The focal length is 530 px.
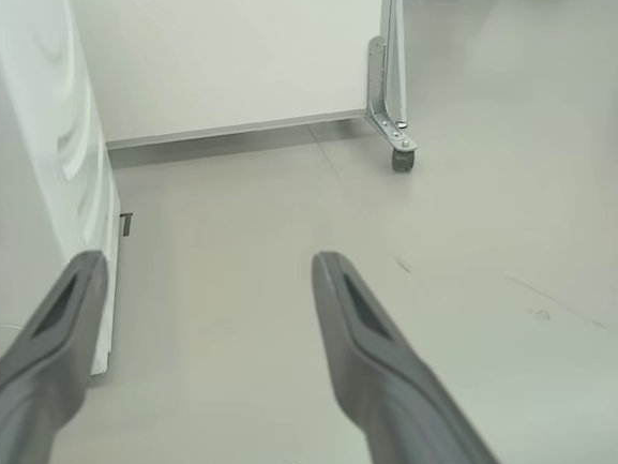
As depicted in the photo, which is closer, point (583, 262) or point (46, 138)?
point (46, 138)

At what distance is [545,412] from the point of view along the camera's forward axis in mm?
621

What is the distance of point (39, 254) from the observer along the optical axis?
521 millimetres

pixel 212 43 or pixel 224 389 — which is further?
pixel 212 43

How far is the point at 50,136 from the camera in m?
0.537

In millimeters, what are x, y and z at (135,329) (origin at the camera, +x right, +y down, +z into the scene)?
(-255, 144, 741)

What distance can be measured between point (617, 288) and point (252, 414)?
1.703 feet

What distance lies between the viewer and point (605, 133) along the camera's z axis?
47.40 inches

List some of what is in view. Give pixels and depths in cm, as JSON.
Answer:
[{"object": "wheeled white partition", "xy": [398, 102], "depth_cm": 119.3}]

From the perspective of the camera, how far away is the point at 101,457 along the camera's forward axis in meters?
0.558

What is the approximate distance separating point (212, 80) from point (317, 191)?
315mm

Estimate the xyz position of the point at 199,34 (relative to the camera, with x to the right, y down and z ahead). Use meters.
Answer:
(-0.214, -0.386, 1.029)

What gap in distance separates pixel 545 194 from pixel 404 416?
1.005 metres

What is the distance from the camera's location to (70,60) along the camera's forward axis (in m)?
0.736

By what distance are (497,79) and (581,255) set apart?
0.791m

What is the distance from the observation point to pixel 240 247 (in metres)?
0.909

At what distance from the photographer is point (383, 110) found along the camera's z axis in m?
1.211

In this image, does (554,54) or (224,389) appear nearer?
(224,389)
